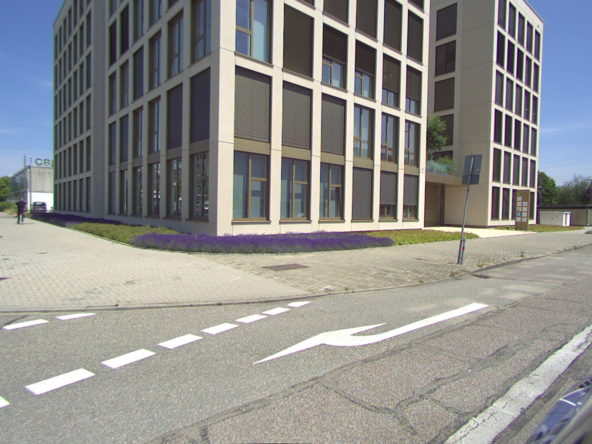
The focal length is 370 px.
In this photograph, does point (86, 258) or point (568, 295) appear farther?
point (86, 258)

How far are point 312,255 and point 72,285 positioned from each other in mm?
7280

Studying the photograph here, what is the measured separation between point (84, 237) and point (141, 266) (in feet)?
27.6

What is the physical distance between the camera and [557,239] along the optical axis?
76.1 feet

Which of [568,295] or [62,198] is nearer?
[568,295]

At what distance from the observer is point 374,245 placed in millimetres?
15782

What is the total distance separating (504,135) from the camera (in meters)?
36.5

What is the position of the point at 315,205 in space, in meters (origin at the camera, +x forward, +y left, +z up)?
(19.15, -1.00, 0.81)

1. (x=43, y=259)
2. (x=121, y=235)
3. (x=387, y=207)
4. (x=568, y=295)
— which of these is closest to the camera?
(x=568, y=295)

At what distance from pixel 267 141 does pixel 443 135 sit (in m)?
24.0

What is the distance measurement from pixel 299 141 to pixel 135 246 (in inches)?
374

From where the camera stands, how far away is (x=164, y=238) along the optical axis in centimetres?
1235

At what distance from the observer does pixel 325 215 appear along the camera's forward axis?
805 inches

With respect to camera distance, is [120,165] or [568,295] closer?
[568,295]

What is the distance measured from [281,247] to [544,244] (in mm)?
15680

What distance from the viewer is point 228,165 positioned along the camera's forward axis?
50.8 ft

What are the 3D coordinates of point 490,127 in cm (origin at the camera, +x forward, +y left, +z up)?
(3464, -1782, 834)

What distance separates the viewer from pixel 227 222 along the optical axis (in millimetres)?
15543

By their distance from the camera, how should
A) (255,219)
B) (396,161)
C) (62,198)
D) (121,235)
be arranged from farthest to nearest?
(62,198)
(396,161)
(255,219)
(121,235)

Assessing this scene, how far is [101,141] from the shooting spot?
100ft

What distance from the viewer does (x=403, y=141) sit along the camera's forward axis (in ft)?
80.6

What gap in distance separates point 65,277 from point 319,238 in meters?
9.61

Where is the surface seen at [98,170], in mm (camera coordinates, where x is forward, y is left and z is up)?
(30537, 16952, 4245)
